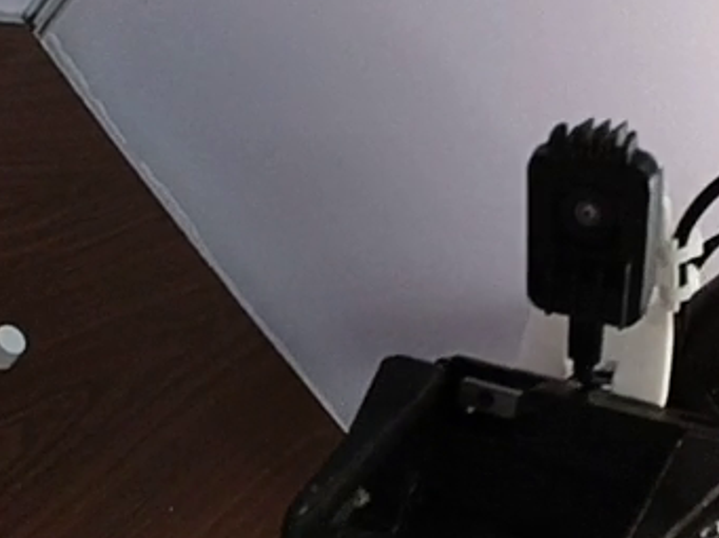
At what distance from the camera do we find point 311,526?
16.2 cm

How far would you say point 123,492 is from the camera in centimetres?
46.8

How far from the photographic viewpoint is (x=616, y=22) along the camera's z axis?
0.626 metres

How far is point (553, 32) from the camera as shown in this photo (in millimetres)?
646

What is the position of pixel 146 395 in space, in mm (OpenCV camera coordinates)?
(-170, 102, 547)

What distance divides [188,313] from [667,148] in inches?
19.15

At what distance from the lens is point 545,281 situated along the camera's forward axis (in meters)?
0.200

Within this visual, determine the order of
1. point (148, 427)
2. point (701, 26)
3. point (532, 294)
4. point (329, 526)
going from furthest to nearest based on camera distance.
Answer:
point (701, 26), point (148, 427), point (532, 294), point (329, 526)

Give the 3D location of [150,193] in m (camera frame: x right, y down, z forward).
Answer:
(-0.223, -0.081, 0.736)

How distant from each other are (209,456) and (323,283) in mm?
265

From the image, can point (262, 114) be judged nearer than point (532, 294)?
No

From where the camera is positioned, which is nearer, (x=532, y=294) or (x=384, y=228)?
(x=532, y=294)

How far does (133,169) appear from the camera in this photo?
0.743 metres

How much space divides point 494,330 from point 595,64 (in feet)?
0.939

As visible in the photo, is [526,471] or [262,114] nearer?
[526,471]

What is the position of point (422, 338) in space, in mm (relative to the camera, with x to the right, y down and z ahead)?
(67, 74, 749)

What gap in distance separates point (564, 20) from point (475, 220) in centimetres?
21.8

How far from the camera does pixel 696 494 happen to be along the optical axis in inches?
5.96

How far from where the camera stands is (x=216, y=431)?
58.5cm

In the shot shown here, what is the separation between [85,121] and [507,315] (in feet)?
1.627

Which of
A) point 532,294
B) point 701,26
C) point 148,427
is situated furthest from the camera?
point 701,26

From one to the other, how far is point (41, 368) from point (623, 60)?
0.577 meters

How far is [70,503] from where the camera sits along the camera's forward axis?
426 mm
